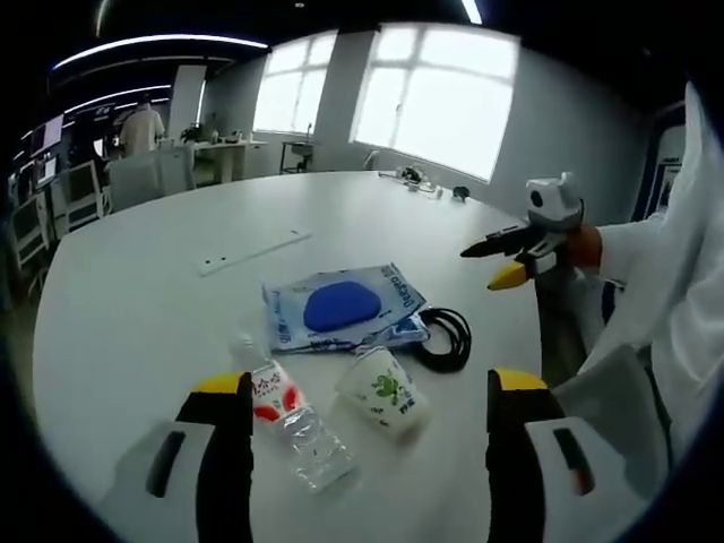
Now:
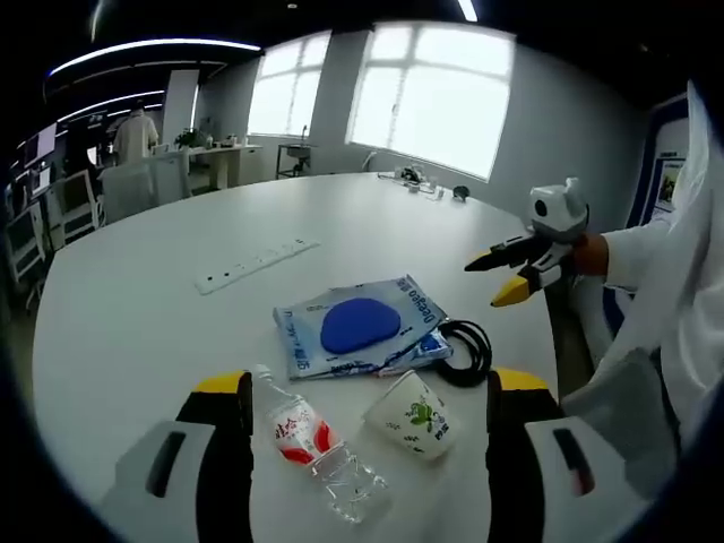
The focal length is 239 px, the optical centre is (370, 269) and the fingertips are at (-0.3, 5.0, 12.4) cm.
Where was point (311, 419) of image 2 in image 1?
[282, 380]
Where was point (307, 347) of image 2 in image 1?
[290, 323]
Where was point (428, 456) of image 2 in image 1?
[393, 430]
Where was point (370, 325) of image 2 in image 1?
[351, 306]
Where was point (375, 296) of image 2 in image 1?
[358, 281]
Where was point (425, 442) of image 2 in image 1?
[390, 415]
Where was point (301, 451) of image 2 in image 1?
[269, 409]
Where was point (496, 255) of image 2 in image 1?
[491, 242]
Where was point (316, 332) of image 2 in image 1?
[300, 310]
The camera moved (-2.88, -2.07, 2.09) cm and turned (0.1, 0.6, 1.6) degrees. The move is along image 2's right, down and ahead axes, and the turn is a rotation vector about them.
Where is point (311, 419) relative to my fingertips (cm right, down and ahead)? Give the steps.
In image 1: (282, 380)
Lens distortion: too large to triangulate
Estimated depth ≈ 16.3 cm
Right of the camera ≈ -4.8 cm
Down from the camera ≈ 12.2 cm
Offset = (right, down, depth) - fingertips = (-4.8, 12.2, 16.3) - (-0.3, 5.0, 12.4) = (-4.5, 7.2, 3.9) cm
Between the fingers? no
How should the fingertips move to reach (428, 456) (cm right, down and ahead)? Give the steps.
In image 1: (393, 430)
Lens distortion: too large to triangulate
Estimated depth ≈ 16.5 cm
Right of the camera ≈ 5.3 cm
Down from the camera ≈ 17.2 cm
Offset = (right, down, depth) - fingertips = (5.3, 17.2, 16.5) - (-0.3, 5.0, 12.4) = (5.6, 12.2, 4.1) cm
Between the fingers? no
